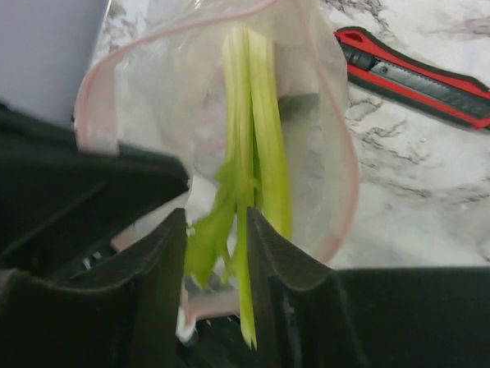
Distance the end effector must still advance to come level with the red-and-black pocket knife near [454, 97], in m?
Moving straight along its axis, the tool tip reaches the level of the red-and-black pocket knife near [454, 97] after 0.108 m.

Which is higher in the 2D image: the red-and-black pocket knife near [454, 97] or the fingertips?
The red-and-black pocket knife near [454, 97] is higher in the 2D image.

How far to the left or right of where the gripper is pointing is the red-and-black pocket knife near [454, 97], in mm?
The off-center distance of the red-and-black pocket knife near [454, 97] from the gripper centerline is 170 mm right.

